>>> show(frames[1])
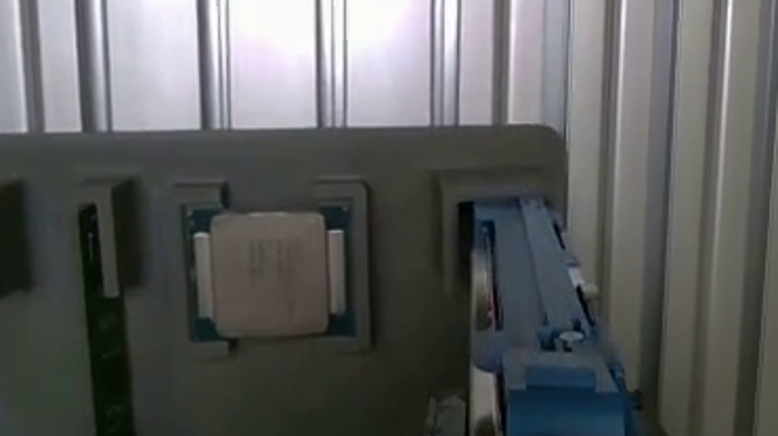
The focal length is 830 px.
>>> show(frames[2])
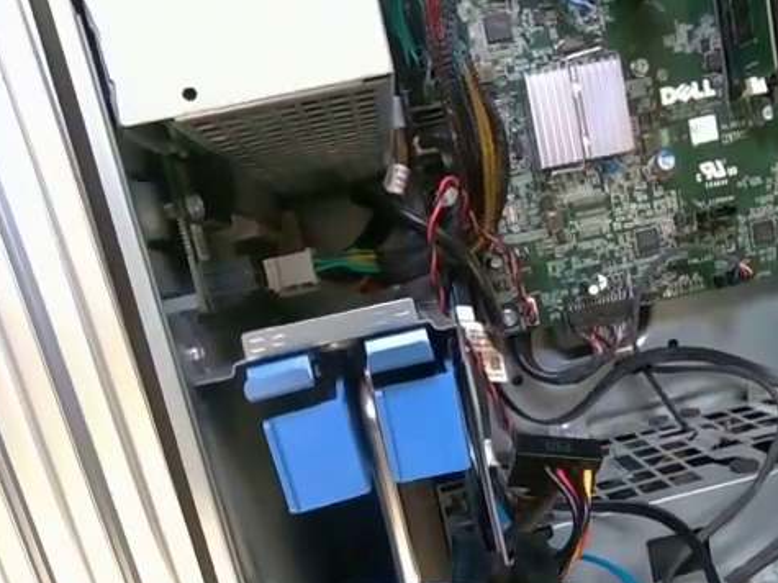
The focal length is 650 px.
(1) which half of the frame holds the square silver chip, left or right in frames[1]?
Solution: Left.
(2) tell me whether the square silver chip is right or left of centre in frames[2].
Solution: Right.
